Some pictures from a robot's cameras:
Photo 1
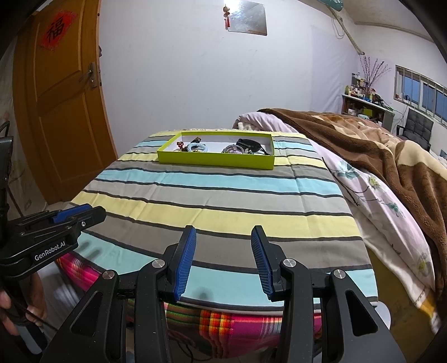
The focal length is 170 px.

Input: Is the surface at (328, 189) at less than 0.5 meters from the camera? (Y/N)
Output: Y
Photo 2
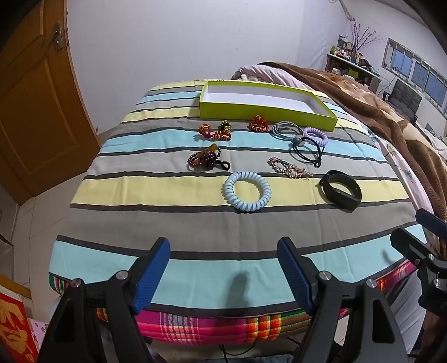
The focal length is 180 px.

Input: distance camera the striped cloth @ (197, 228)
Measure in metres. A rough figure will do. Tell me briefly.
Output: I'd say 0.16 meters.
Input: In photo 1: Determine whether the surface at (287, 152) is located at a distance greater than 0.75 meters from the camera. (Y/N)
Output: N
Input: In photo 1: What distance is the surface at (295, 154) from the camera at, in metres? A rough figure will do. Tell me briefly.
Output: 0.41 meters from the camera.
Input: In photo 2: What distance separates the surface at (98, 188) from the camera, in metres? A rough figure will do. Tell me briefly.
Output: The camera is 0.19 meters from the surface at (98, 188).
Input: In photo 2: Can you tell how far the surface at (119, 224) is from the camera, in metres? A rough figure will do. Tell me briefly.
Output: Around 0.16 meters.
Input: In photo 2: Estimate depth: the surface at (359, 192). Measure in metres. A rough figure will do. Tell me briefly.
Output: It's roughly 0.19 meters from the lens.
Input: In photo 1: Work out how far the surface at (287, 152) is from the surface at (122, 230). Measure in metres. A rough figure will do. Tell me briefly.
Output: About 0.41 meters, straight-line.
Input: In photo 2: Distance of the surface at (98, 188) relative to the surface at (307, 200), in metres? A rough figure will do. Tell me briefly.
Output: 0.26 meters or so.
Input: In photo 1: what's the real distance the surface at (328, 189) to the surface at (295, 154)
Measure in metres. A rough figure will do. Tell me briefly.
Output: About 0.15 meters, straight-line.
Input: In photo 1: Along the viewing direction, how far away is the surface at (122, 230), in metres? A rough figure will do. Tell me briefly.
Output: Around 0.23 meters.
